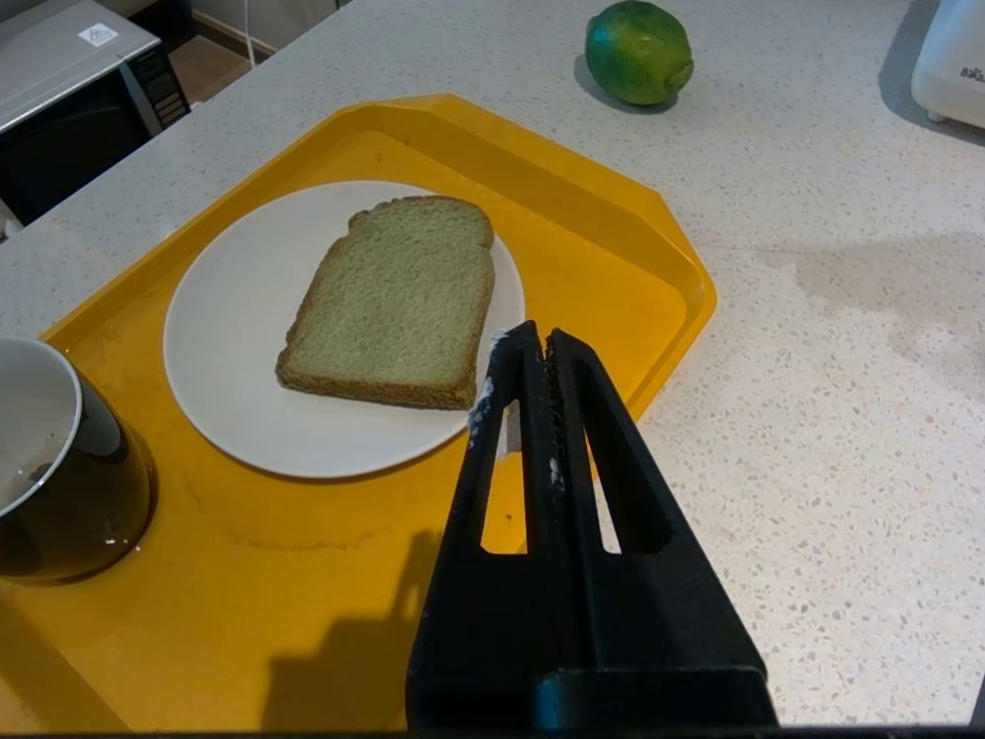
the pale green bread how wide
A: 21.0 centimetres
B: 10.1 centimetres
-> B: 10.1 centimetres
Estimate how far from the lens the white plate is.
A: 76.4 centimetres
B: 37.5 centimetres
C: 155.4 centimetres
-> B: 37.5 centimetres
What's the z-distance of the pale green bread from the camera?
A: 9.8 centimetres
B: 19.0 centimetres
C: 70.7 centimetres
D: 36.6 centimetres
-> D: 36.6 centimetres
